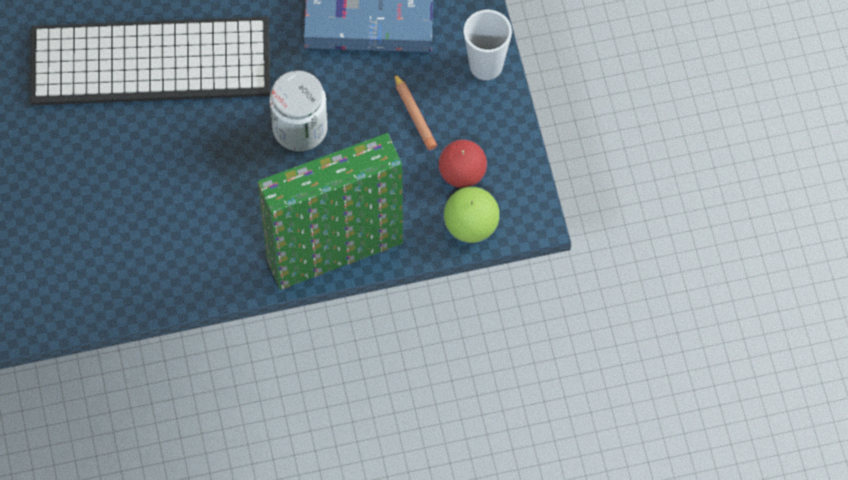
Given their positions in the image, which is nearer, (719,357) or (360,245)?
(360,245)

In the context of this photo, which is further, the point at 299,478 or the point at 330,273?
the point at 299,478

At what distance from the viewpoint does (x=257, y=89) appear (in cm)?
430.6

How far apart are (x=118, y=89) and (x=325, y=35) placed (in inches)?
12.56

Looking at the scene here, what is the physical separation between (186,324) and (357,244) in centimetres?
27.4

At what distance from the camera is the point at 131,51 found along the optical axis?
4329mm

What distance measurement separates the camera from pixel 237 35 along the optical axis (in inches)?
171.01

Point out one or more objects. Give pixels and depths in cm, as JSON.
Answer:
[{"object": "jar", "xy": [298, 111], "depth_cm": 417.8}, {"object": "box", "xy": [332, 211], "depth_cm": 402.0}]

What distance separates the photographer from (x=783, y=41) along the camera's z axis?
5.039 metres

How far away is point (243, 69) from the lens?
431.7cm

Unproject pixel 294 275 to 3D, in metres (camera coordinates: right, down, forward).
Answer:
(-0.187, 0.051, 4.162)

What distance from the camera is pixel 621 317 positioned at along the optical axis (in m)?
4.825

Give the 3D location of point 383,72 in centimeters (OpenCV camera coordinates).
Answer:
(-6.1, -25.2, 433.4)

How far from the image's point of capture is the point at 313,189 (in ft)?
12.986

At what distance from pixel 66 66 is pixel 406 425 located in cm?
87.0

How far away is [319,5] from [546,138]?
2.443ft

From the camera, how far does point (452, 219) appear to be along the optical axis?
4.169 metres
